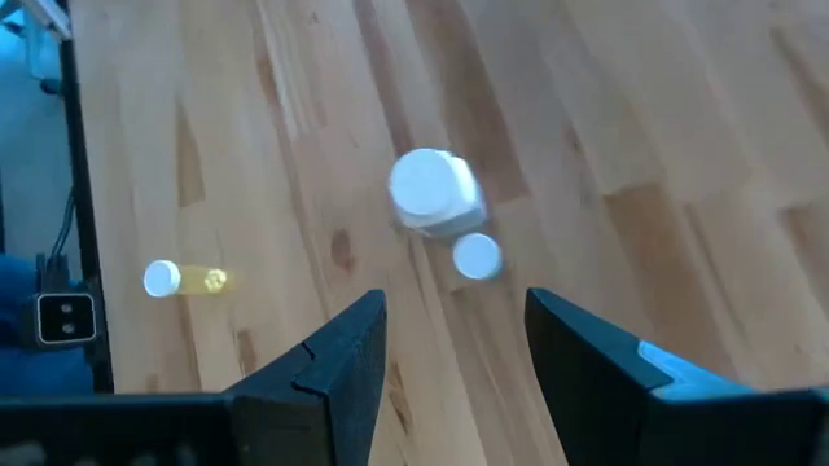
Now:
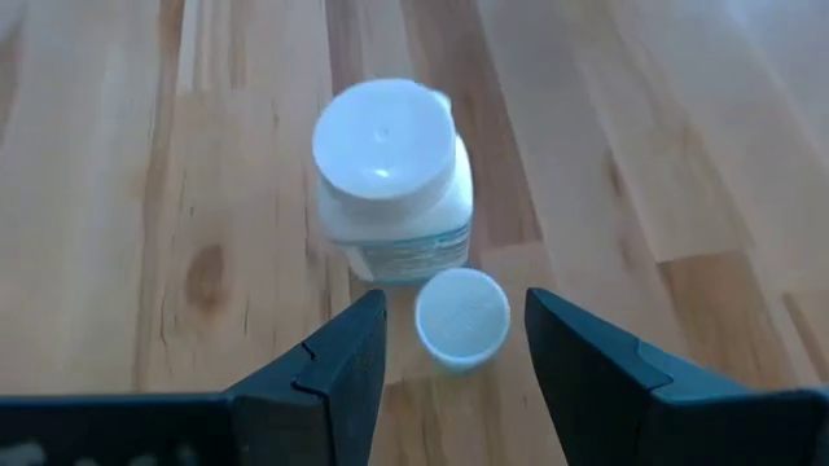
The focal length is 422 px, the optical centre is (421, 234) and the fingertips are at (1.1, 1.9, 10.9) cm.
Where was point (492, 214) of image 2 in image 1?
[499, 180]
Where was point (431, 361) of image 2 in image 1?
[469, 280]
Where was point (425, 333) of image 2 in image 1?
[461, 268]
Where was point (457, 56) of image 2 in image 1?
[459, 71]
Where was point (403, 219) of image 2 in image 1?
[440, 216]
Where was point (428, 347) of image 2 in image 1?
[464, 274]
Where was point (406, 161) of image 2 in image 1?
[434, 196]
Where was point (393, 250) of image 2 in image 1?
[439, 225]
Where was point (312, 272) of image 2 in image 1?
[400, 237]
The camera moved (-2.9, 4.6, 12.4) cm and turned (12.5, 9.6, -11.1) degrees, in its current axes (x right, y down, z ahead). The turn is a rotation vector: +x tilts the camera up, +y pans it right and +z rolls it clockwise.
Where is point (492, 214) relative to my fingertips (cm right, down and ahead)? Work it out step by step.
In image 1: (499, 180)
Lens distortion: small
Without the rotation = (499, 180) rotated by (-12.5, -9.6, 11.1) degrees = (427, 281)
Shift in y = 281 - 214 = 67 px
Pixels from centre = 281 - 234 = 47 px
Depth = (focal length × move down - pixels from centre × move ahead) / shift = (422 × 4.6 - 47 × 12.4) / 67 = (1941.2 - 582.8) / 67 = 1358.4 / 67 = 20.3 cm
Right of the camera = (x - centre x) × depth / focal length = (492 - 421) × 20.3 / 422 = 3.4 cm
Down from the camera = (y - centre y) × depth / focal length = (214 - 234) × 20.3 / 422 = -1.0 cm
Offset = (right, down, depth) - fingertips = (3.4, -1.0, 20.3) - (1.1, 1.9, 10.9) = (2.3, -2.9, 9.4) cm
Between the fingers? no
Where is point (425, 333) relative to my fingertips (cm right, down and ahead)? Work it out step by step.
In image 1: (461, 268)
Lens distortion: small
Without the rotation = (461, 268) rotated by (-12.5, -9.6, 11.1) degrees = (374, 364)
Shift in x = 374 - 425 = -51 px
Pixels from centre = 374 - 421 = -47 px
Depth = (focal length × move right - pixels from centre × move ahead) / shift = (422 × (-2.9) - (-47) × 12.4) / (-51) = (-1223.8 - (-582.8)) / (-51) = -641 / (-51) = 12.6 cm
Right of the camera = (x - centre x) × depth / focal length = (425 - 421) × 12.6 / 422 = 0.1 cm
Down from the camera = (y - centre y) × depth / focal length = (333 - 234) × 12.6 / 422 = 3.0 cm
Offset = (right, down, depth) - fingertips = (0.1, 3.0, 12.6) - (1.1, 1.9, 10.9) = (-1.0, 1.1, 1.7) cm
Between the fingers? maybe
